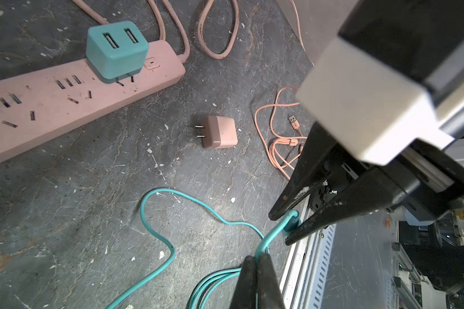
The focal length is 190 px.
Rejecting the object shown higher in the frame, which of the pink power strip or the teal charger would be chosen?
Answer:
The pink power strip.
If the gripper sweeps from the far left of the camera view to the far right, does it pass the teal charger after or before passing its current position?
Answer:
Before.
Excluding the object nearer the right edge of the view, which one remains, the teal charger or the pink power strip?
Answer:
The pink power strip.
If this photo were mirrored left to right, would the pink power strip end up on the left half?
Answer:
No.
